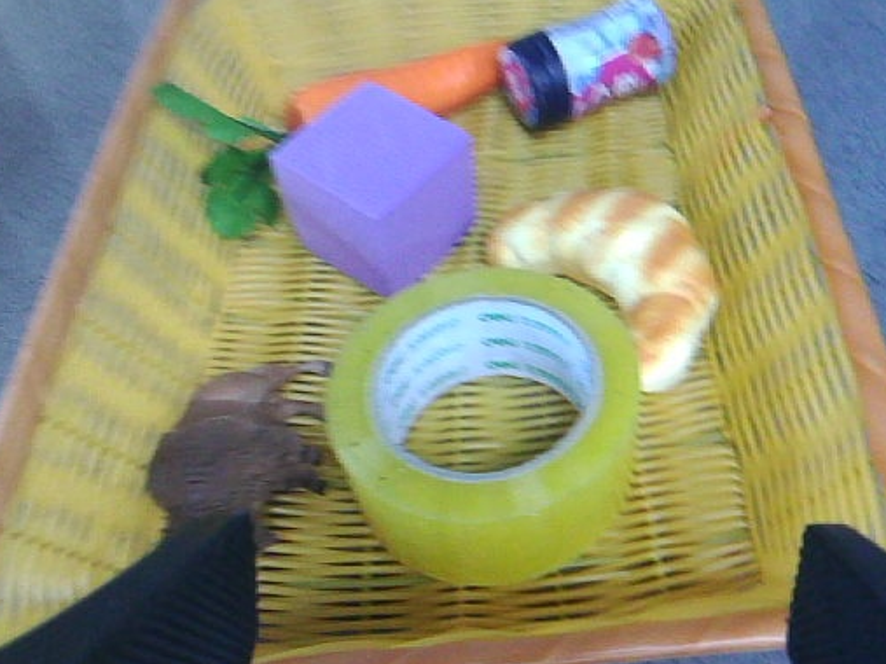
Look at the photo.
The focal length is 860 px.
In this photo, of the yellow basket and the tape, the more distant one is the yellow basket.
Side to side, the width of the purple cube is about 3.1 inches.
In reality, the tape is 4.1 inches wide.
